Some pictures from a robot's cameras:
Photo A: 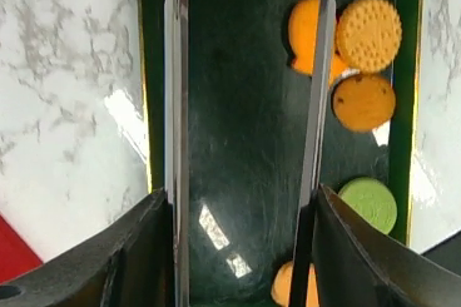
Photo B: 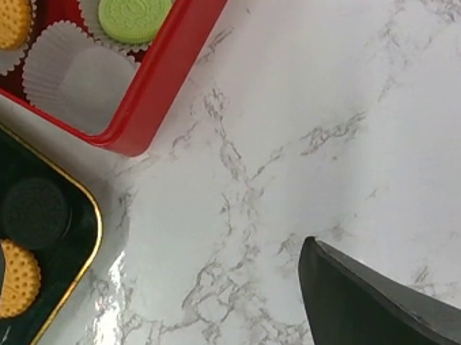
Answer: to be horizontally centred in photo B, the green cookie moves right.
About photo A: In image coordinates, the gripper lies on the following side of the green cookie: left.
